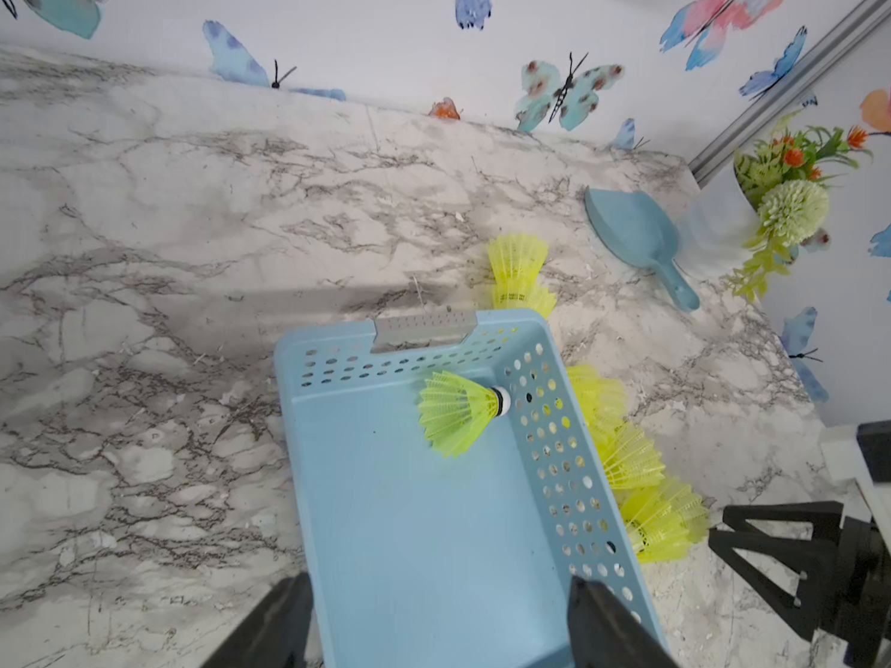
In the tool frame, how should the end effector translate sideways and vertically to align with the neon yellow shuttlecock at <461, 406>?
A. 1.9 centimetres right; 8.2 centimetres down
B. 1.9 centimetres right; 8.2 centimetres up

A

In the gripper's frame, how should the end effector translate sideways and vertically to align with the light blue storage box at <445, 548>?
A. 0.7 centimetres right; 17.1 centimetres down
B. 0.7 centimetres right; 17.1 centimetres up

A

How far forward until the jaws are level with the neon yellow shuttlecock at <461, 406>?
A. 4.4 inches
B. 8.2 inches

B

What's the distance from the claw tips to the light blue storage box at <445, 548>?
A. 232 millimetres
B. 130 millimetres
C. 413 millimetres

A

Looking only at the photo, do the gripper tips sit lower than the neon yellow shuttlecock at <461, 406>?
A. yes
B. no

A

